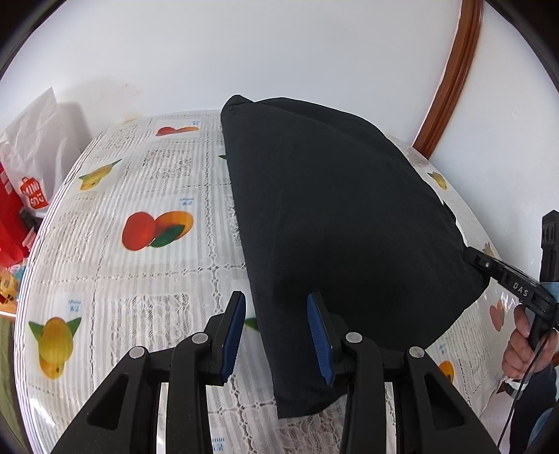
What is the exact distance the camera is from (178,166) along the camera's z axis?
26.3 centimetres

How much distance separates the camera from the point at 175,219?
0.675 feet

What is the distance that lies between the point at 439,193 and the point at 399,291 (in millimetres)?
401

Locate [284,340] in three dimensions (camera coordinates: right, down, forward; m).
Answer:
(0.005, 0.063, 0.126)

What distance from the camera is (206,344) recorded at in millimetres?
72

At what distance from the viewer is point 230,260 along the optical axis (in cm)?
18.8

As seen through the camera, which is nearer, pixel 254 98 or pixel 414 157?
pixel 254 98

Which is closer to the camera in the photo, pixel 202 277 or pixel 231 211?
pixel 202 277

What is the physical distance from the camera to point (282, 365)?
12.0 centimetres

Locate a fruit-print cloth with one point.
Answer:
(139,244)

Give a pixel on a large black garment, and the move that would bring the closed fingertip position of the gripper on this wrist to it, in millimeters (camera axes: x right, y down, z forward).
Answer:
[342, 223], offset (55, -50, 44)

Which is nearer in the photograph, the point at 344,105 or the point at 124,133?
the point at 124,133

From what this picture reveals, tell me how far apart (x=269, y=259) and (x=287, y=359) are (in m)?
0.070

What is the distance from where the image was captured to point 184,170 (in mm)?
259

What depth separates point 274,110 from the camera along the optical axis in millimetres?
270

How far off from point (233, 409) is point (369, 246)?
16.5cm

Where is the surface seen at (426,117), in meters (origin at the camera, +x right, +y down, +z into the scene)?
(0.479, -0.398, 0.473)

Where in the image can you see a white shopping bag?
[31, 168]

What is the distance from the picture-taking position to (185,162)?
0.270 meters

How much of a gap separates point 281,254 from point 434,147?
69.3cm
